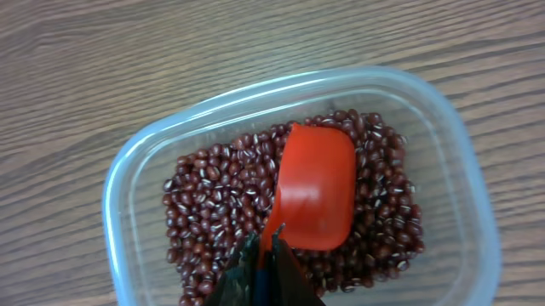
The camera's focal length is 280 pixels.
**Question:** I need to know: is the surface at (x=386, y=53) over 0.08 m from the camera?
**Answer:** yep

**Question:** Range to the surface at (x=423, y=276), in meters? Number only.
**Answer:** 0.170

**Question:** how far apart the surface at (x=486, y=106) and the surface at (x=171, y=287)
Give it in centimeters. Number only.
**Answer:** 24.0

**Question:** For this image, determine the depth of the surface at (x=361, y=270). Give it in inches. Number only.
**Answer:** 5.5

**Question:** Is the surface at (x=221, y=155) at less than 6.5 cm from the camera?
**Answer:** nope

